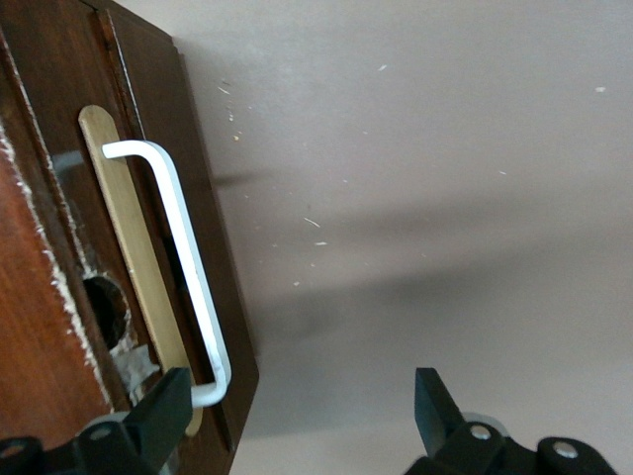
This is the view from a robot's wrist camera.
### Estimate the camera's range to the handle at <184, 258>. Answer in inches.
8.6 in

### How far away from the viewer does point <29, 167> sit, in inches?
6.2 in

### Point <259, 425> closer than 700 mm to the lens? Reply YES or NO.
YES

